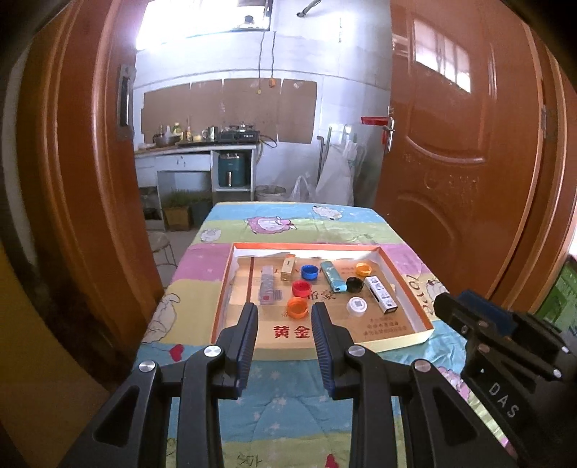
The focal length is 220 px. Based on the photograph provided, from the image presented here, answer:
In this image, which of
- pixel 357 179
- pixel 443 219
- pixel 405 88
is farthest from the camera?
pixel 357 179

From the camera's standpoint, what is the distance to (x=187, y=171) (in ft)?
5.979

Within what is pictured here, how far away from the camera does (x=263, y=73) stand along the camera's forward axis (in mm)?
1576

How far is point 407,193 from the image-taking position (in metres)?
0.858

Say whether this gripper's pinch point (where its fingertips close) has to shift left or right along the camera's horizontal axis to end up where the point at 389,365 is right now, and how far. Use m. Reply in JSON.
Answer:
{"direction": "right", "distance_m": 0.040}

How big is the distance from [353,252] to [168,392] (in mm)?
419

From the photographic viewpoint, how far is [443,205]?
2.102ft

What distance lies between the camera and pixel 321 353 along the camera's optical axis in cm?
8.9

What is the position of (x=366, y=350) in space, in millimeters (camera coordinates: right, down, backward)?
(31, 39, -76)

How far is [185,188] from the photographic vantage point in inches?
75.07

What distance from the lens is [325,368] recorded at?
0.078 metres

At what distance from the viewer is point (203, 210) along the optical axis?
1827 millimetres

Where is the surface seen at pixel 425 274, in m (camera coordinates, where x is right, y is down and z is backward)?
(0.308, 0.051, -0.419)

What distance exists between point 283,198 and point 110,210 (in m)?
1.748

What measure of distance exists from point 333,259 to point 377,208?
0.852m

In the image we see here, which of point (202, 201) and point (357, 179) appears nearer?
point (357, 179)

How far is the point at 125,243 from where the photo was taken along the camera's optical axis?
0.222 meters

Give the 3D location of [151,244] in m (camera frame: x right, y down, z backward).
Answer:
(-0.808, -0.044, -1.146)

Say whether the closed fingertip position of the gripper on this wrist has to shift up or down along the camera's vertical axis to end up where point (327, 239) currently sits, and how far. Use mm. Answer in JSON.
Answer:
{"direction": "up", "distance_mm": 64}

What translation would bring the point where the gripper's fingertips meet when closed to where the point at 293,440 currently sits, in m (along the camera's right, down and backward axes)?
(0.007, 0.155, -0.031)

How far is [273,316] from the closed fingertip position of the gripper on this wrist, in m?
0.182

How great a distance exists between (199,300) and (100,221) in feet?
0.630

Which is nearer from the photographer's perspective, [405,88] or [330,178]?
[405,88]

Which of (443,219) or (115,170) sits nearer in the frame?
(115,170)

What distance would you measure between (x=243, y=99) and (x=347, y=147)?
46.04 inches

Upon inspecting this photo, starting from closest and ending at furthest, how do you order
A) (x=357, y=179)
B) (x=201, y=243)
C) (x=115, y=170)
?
(x=115, y=170) → (x=201, y=243) → (x=357, y=179)

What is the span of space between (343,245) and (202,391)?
403mm
